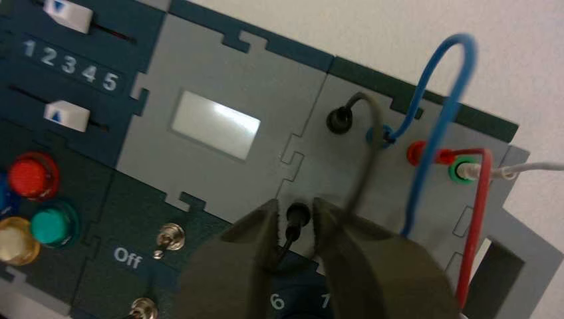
The camera sees pixel [378, 216] at a depth of 15.3 cm.
Pixel [234, 159] has a depth from the camera of 16.3 cm.
Measured from the camera, pixel [477, 293] is 16.1 cm away.
In camera coordinates, pixel [261, 58] has a depth of 15.6 cm.
When pixel [423, 147] and pixel [205, 228] are compared by camera distance, the farther is pixel [205, 228].
The vector from pixel [141, 296] to pixel [378, 216] has a length of 15.5 cm.
